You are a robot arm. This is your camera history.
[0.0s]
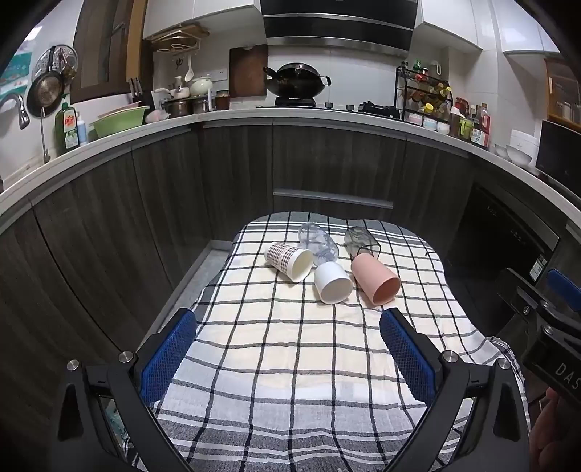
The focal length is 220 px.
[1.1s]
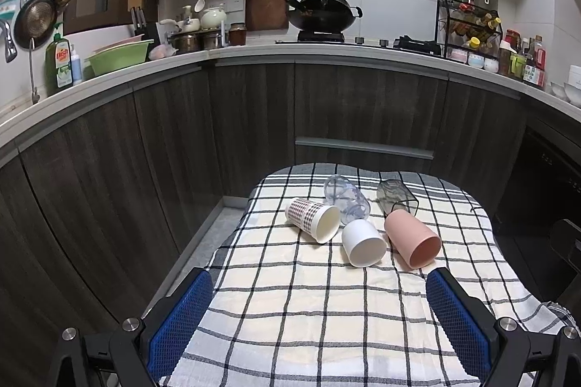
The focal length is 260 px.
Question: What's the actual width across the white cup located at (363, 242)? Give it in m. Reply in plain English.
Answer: I'd estimate 0.066 m.

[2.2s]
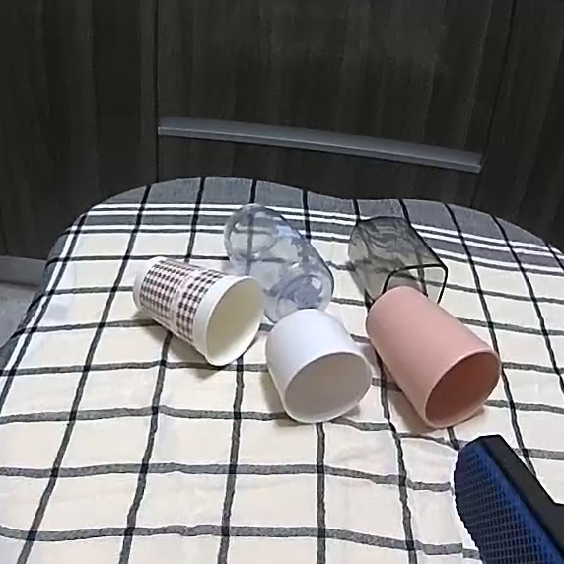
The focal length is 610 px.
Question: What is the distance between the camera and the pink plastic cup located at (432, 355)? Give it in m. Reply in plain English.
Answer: Close to 0.409 m.

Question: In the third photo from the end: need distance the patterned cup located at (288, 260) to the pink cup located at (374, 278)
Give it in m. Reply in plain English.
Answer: roughly 0.176 m

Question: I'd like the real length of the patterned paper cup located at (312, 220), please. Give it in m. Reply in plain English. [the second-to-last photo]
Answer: Roughly 0.106 m.

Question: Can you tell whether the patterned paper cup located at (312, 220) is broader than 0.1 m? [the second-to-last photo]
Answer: nope

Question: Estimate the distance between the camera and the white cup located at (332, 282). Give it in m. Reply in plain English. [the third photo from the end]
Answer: Looks like 0.397 m.

